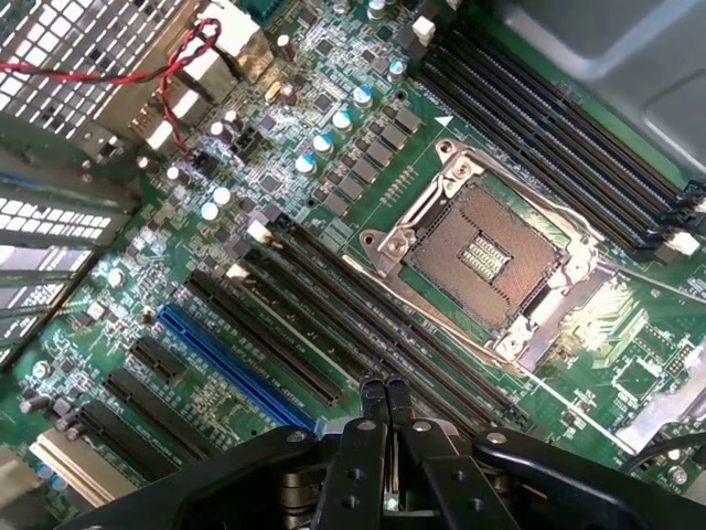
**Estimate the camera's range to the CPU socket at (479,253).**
It's about 20.2 centimeters away.

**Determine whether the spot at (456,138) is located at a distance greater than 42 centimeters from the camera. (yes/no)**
no

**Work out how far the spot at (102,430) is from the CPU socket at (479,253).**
They're about 19.2 centimeters apart.

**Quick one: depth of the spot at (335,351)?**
Roughly 20.2 centimeters from the viewpoint.

